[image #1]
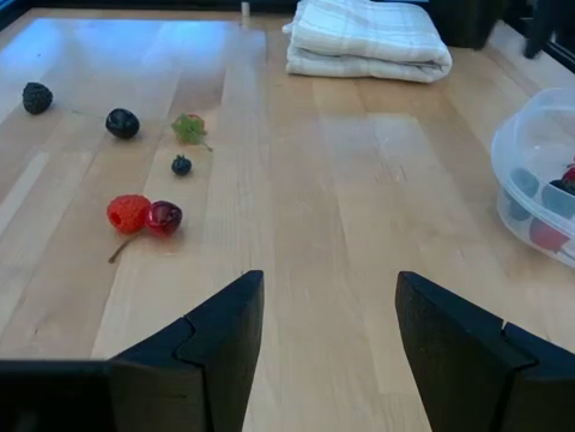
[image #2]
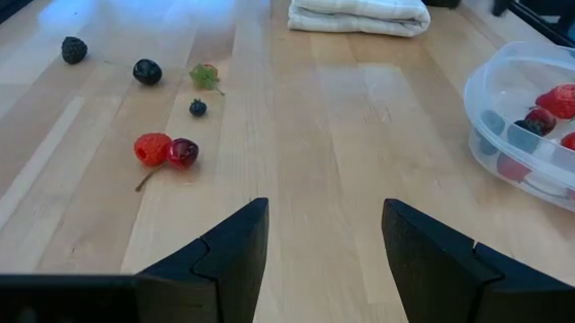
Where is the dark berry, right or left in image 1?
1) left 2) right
1) left
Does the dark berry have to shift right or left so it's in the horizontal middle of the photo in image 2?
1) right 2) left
1) right
